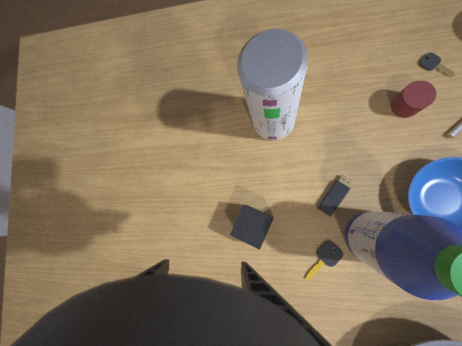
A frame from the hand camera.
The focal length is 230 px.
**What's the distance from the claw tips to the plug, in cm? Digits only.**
20.3

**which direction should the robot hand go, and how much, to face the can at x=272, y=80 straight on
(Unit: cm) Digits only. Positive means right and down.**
[4.6, -11.3]

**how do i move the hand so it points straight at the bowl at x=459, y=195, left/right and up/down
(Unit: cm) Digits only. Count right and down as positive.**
[26.5, -1.4]

